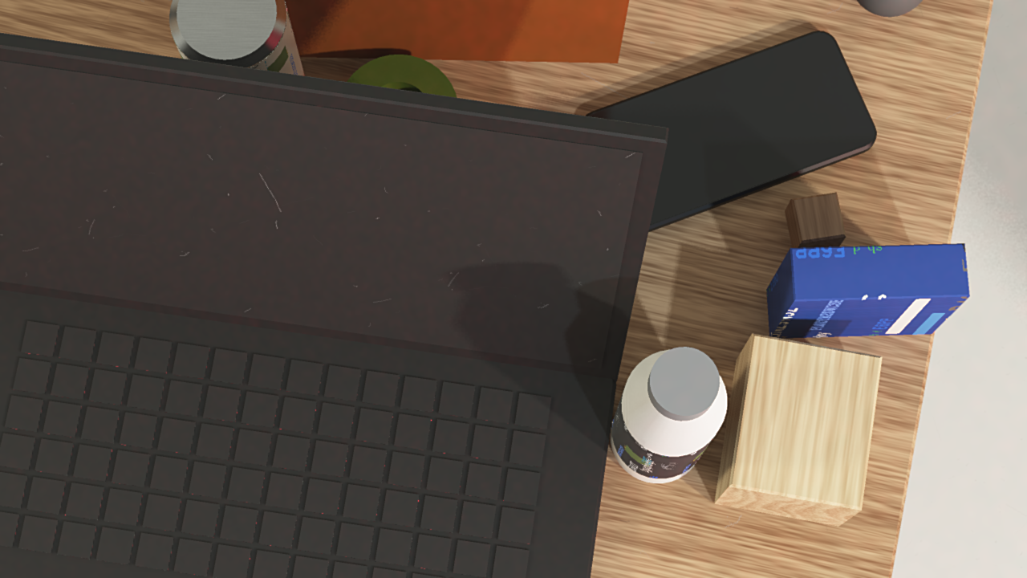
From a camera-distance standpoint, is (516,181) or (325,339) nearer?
(516,181)

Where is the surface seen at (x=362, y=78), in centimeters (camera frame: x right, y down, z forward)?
(-7.7, -10.8, 96.7)

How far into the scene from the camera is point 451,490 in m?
0.92

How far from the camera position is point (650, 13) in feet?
3.27

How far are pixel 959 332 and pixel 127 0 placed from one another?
38.69 inches

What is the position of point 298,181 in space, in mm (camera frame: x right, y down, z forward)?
(-94, -47, 827)

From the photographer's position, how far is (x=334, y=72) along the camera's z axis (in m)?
0.99

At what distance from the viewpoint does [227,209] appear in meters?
0.85

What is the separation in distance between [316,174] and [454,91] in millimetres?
163

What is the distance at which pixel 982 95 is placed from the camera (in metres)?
1.80

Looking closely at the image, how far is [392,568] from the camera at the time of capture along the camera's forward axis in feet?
2.99

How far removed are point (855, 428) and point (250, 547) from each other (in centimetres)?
29.5

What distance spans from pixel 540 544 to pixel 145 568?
0.625 feet

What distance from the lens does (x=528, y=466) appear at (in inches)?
36.44

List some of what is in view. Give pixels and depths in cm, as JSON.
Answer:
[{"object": "phone", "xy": [751, 124], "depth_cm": 97.4}, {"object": "bottle", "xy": [667, 414], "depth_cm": 81.0}]

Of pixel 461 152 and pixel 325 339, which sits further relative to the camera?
pixel 325 339

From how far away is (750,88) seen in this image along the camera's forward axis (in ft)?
3.21
